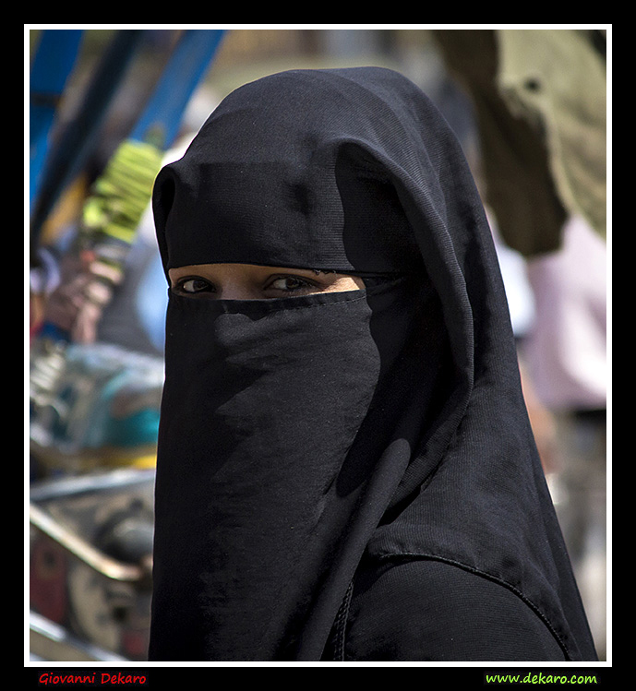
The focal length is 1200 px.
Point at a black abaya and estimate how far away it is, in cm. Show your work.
Position in the image: (349, 400)
Endpoints: (298, 73), (386, 659)
Apparent span = √((386 − 298)² + (659 − 73)²) = 593 px
Physical span ≈ 38.0 cm
Depth = focal length × physical span / apparent span = 1200 × 38.0 / 593 = 76.9 cm
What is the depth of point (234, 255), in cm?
77.6
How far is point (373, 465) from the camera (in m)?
0.763
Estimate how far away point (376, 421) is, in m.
0.768
